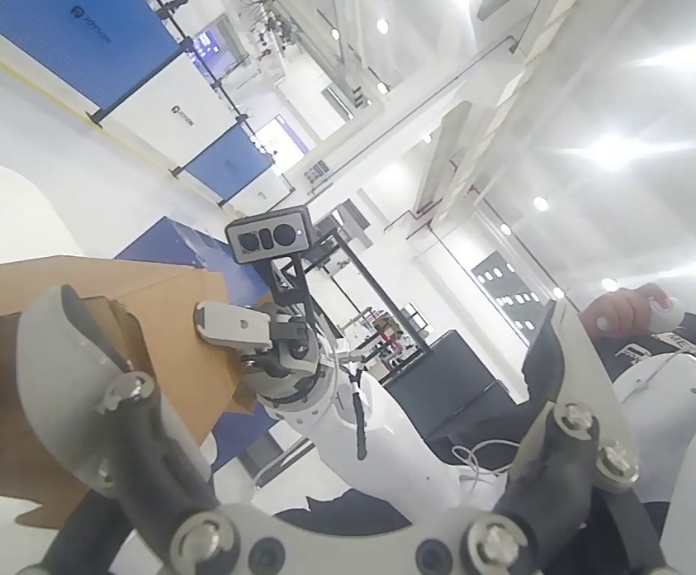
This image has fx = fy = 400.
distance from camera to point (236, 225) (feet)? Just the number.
1.0
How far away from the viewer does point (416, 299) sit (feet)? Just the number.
26.8
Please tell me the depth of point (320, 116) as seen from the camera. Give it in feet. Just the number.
21.9
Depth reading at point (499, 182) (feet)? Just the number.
25.3
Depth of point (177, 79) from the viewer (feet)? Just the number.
12.3
